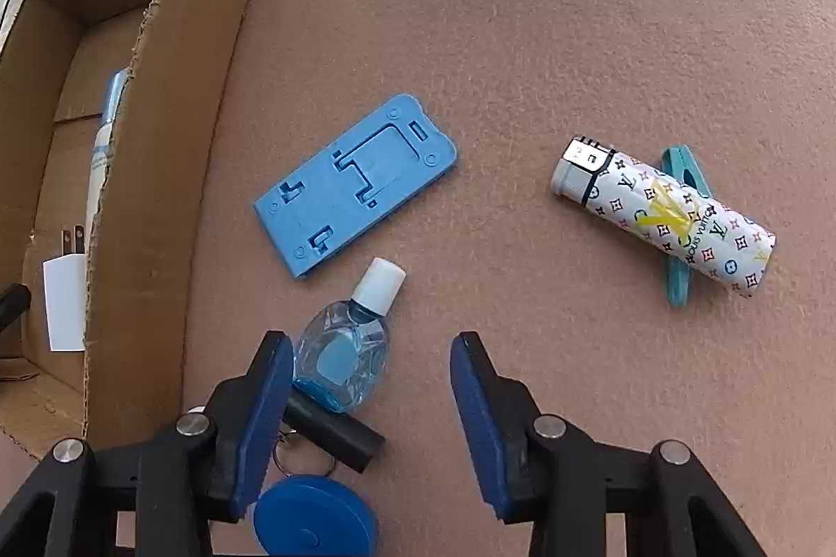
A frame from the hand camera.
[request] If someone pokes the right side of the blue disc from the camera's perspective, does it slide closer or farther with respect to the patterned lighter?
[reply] Farther.
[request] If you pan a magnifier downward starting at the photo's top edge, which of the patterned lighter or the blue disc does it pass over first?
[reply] The patterned lighter.
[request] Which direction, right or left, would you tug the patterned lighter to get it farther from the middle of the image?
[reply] Right.
